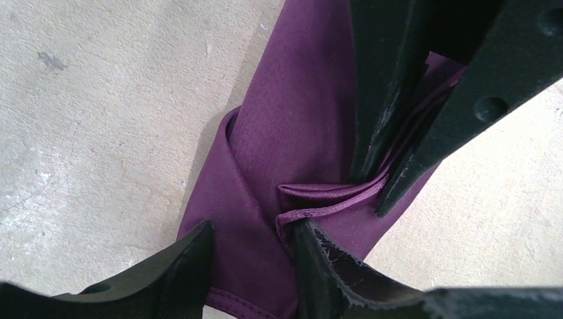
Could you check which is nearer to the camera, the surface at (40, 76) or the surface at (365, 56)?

That would be the surface at (365, 56).

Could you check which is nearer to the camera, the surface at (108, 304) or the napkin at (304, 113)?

That would be the surface at (108, 304).

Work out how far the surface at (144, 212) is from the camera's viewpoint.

Estimated at 5.8 in.

